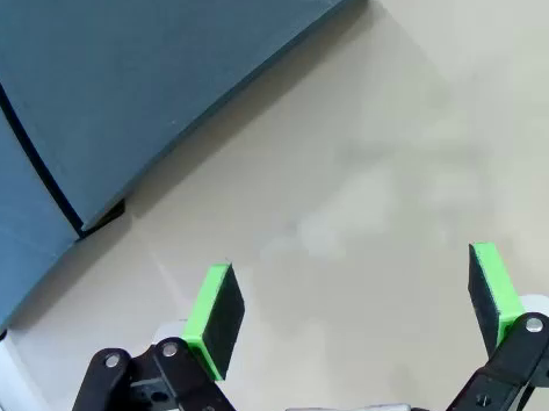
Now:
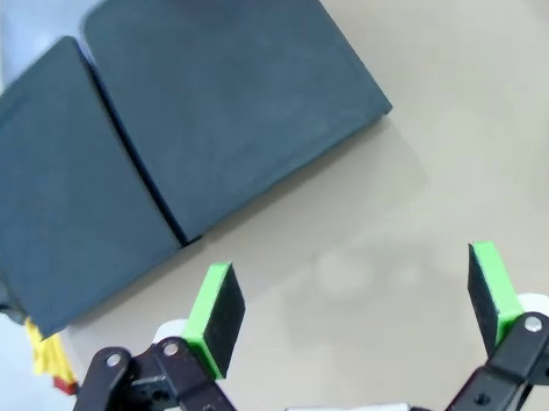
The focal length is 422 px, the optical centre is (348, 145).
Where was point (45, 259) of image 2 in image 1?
out of view
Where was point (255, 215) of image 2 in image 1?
[193, 171]
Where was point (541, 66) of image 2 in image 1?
out of view
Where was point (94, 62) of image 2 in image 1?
out of view
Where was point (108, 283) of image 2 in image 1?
[16, 290]
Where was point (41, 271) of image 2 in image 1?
out of view
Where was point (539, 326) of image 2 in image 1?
on the gripper
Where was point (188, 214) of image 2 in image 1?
[81, 187]
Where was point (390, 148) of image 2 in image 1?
[387, 49]
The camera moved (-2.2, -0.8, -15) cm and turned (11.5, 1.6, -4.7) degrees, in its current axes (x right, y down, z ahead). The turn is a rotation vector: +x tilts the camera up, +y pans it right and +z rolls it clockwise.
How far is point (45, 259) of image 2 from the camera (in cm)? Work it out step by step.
Same point in image 1: out of view, so can't triangulate
Depth ≈ 33.6 cm
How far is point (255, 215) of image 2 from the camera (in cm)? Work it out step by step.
Same point in image 1: (193, 171)
Lens distortion: too large to triangulate
Depth ≈ 40.6 cm
